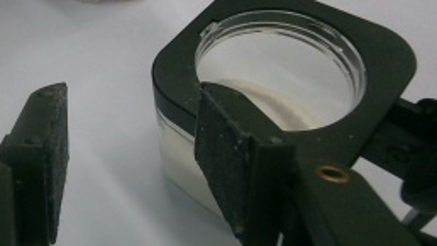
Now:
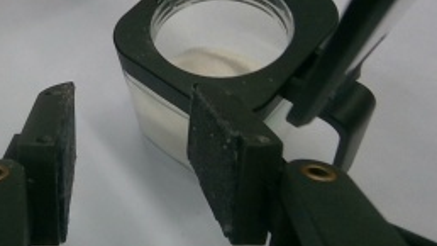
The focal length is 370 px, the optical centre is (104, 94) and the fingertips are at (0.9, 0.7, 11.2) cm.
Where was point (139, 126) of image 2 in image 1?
[163, 168]
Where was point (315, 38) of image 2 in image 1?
[394, 86]
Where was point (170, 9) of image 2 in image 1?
[210, 42]
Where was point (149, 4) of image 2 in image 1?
[190, 37]
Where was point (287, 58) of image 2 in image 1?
[362, 110]
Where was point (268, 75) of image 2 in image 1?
[345, 130]
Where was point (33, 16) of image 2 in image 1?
[34, 36]
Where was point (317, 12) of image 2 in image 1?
[391, 56]
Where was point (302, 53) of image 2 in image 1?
[380, 104]
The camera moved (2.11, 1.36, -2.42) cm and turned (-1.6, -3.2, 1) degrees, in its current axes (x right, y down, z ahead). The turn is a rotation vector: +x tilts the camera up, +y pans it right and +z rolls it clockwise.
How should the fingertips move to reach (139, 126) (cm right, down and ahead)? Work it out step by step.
Same point in image 1: (163, 168)
Lens distortion: small
With the camera's turn undone = (163, 168) rotated by (1.6, 3.2, -1) degrees = (185, 157)
Shift in x = 185 − 139 = 46 px
Pixels from centre = 185 − 104 = 81 px
Depth = (focal length × move right − pixels from centre × move ahead) ÷ shift = (370 × 2.11 − 81 × (-2.42)) ÷ 46 = (780.7 − (-196.02)) ÷ 46 = 976.72 ÷ 46 = 21.2 cm
Right of the camera = (x − centre x) × depth ÷ focal length = (139 − 104) × 21.2 ÷ 370 = 2.0 cm
Down from the camera = (y − centre y) × depth ÷ focal length = (126 − 94) × 21.2 ÷ 370 = 1.8 cm
Offset = (right, down, depth) − fingertips = (2.0, 1.8, 21.2) − (0.9, 0.7, 11.2) = (1.1, 1.1, 10.0) cm
If I closed now, would that point be between the fingertips? no
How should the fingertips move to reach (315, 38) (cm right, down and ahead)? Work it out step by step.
Same point in image 1: (394, 86)
Lens distortion: small
With the camera's turn undone = (394, 86) rotated by (1.6, 3.2, -1) degrees = (429, 70)
Shift in x = 429 − 315 = 114 px
Pixels from centre = 429 − 104 = 325 px
Depth = (focal length × move right − pixels from centre × move ahead) ÷ shift = (370 × 2.11 − 325 × (-2.42)) ÷ 114 = (780.7 − (-786.5)) ÷ 114 = 1567.2 ÷ 114 = 13.7 cm
Right of the camera = (x − centre x) × depth ÷ focal length = (315 − 104) × 13.7 ÷ 370 = 7.8 cm
Down from the camera = (y − centre y) × depth ÷ focal length = (38 − 94) × 13.7 ÷ 370 = -2.1 cm
Offset = (right, down, depth) − fingertips = (7.8, -2.1, 13.7) − (0.9, 0.7, 11.2) = (6.9, -2.8, 2.5) cm
If I closed now, would that point be between the fingertips? no
